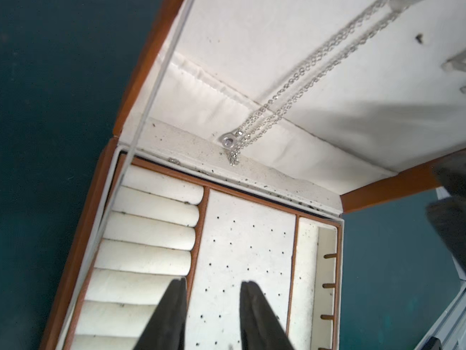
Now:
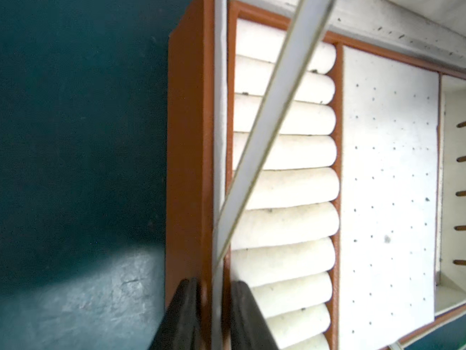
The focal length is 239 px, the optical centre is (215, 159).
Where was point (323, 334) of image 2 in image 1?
out of view
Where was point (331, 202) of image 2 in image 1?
hidden
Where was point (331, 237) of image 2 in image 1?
hidden
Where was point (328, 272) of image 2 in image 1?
hidden
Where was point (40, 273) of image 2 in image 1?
out of view
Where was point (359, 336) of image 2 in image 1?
out of view
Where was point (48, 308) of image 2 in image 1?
out of view
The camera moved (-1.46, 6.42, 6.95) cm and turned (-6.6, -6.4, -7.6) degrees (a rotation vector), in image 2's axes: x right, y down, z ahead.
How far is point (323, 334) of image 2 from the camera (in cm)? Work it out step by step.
Same point in image 1: out of view, so can't triangulate
Depth by eye ≈ 12.3 cm
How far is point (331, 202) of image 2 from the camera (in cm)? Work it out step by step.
Same point in image 1: hidden, so can't triangulate
Depth by eye ≈ 12.4 cm
